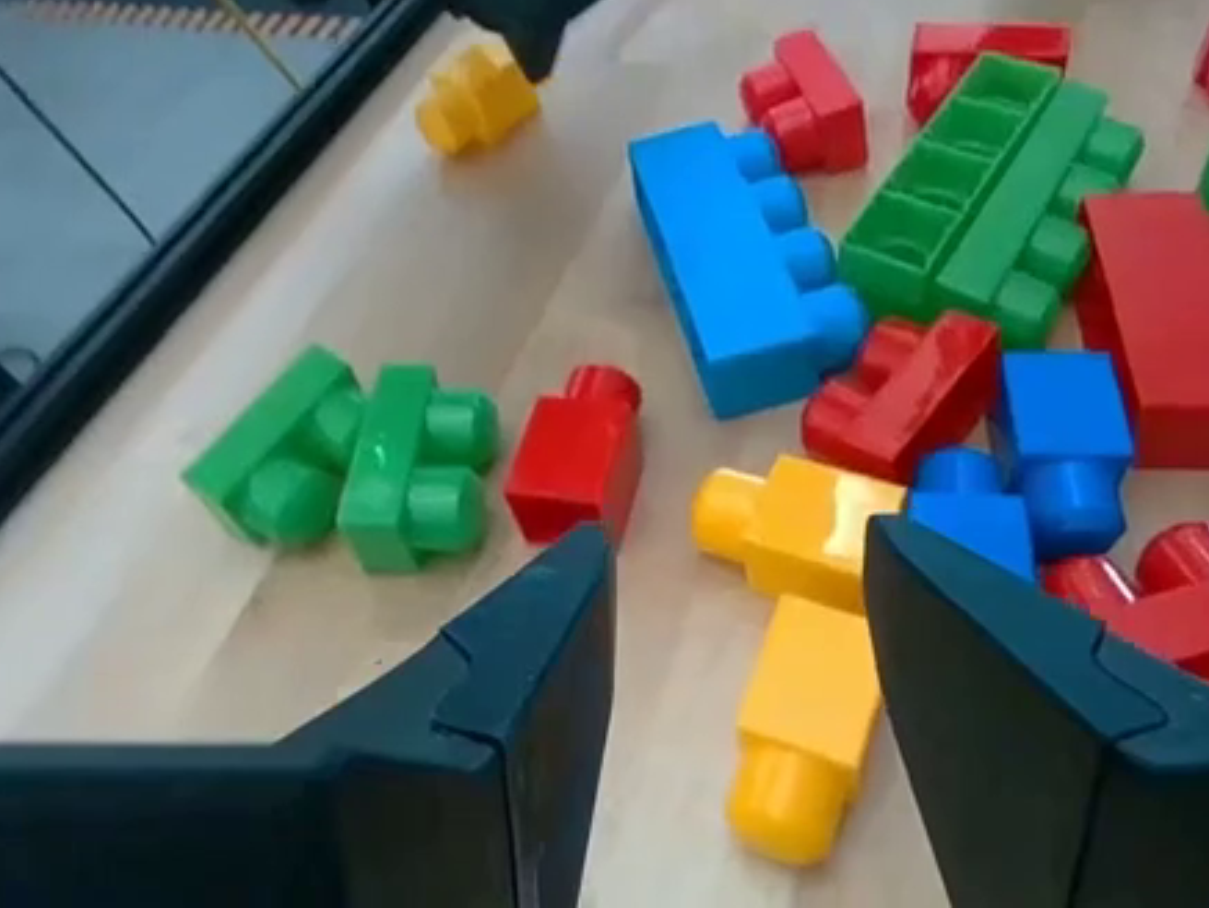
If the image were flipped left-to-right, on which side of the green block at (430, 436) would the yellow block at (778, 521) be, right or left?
left

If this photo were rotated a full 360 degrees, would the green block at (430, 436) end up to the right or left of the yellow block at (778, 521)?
left

